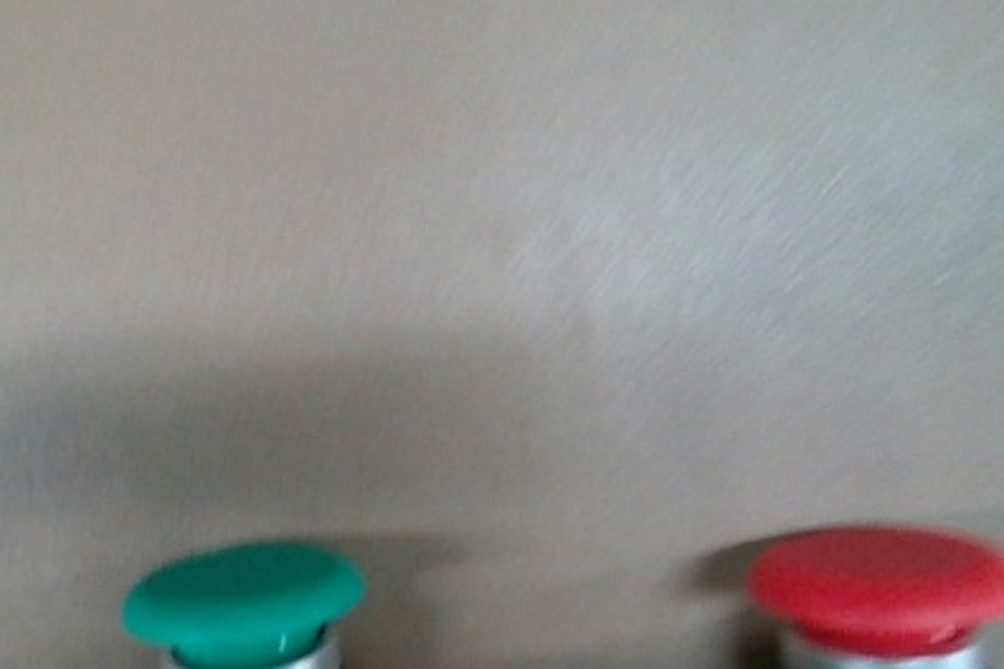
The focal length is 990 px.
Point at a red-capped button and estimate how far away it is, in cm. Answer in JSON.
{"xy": [875, 591], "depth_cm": 14.1}
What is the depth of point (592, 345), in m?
0.17
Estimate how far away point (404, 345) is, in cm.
16.7
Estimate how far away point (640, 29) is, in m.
0.16
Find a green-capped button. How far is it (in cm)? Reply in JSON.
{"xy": [244, 606], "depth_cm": 14.9}
